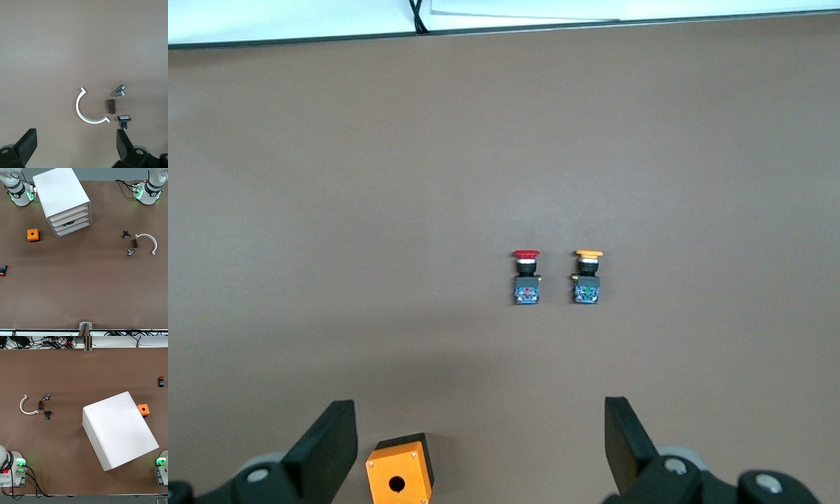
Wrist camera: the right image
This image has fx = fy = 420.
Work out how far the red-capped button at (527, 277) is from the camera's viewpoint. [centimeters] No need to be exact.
Looks like 61 cm.
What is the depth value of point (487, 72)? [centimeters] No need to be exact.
I'd estimate 64 cm.
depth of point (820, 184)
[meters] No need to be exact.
I'd estimate 0.64 m.
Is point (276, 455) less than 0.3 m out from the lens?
No
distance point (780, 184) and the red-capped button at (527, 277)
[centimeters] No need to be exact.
Approximately 42 cm.
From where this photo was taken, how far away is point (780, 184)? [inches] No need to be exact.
Approximately 25 in.
